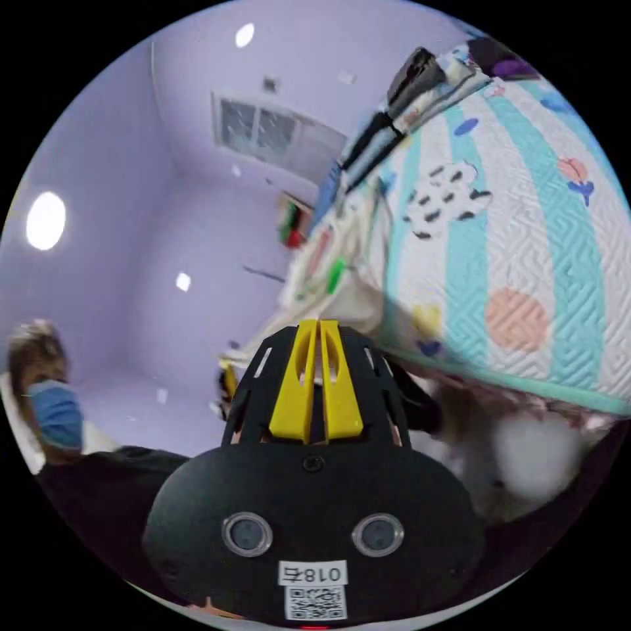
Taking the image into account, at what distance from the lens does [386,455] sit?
0.05m
